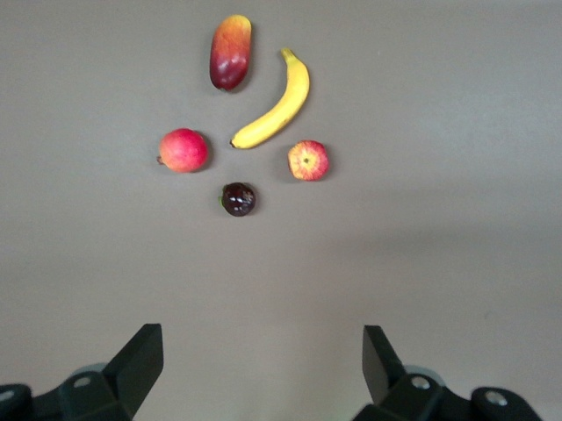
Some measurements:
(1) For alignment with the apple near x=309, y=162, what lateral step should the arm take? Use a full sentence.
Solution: Laterally, the apple near x=309, y=162 lies away from the gripper tips by 2.0 inches to the right.
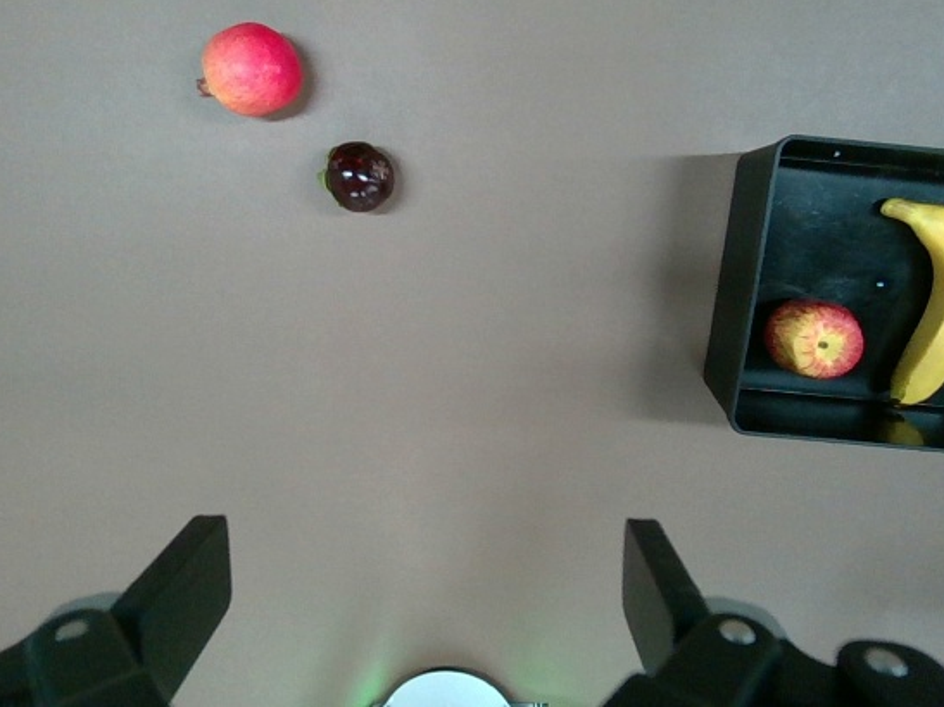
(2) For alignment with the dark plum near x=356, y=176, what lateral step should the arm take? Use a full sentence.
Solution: Laterally, the dark plum near x=356, y=176 lies away from the gripper tips by 3.3 inches to the left.
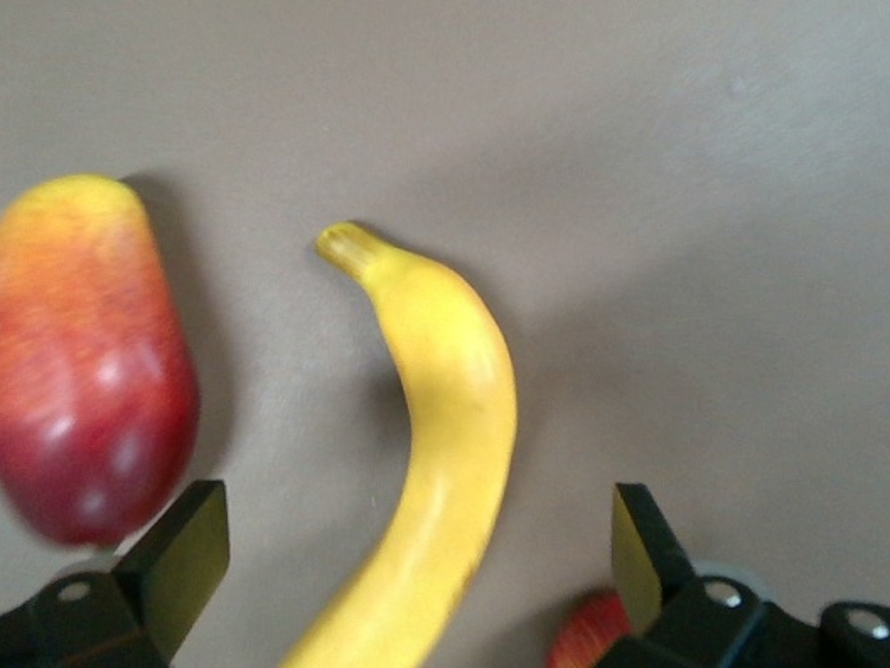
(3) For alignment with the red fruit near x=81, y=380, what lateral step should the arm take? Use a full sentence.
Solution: Laterally, the red fruit near x=81, y=380 lies away from the gripper tips by 4.0 inches to the left.
